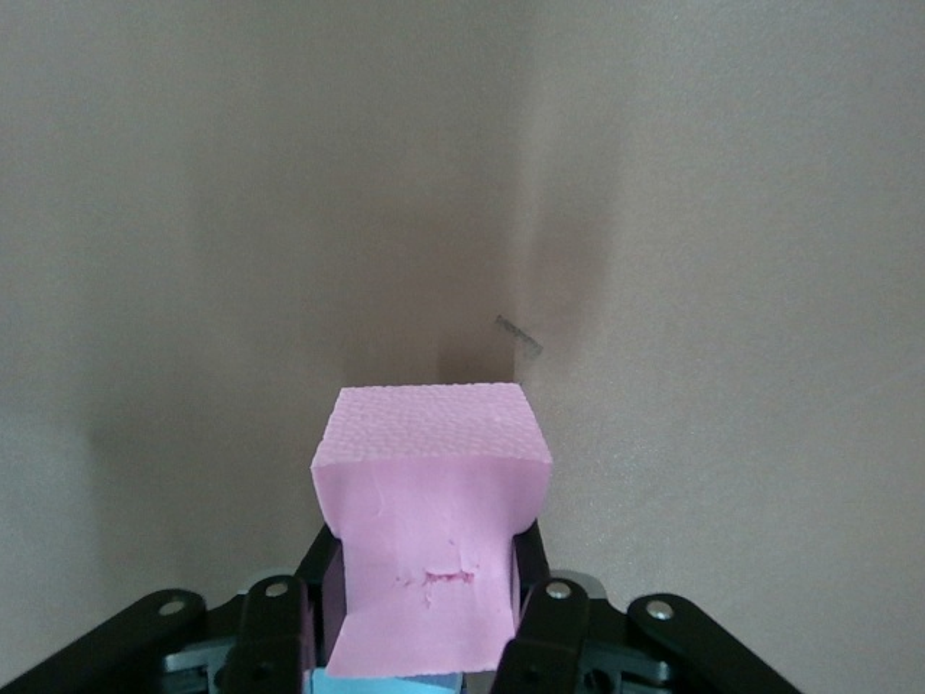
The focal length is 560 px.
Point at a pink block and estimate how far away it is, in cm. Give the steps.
Pixel: (431, 473)
Edges: (334, 533), (525, 527)
Apparent size = sqrt((525 - 334)**2 + (533 - 527)**2) = 191 px
Actual size ~ 4.8 cm
Distance = focal length * actual size / apparent size = 560 * 4.8 / 191 = 14.1 cm
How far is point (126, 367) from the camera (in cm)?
22.3
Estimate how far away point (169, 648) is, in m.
0.101
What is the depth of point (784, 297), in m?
0.185
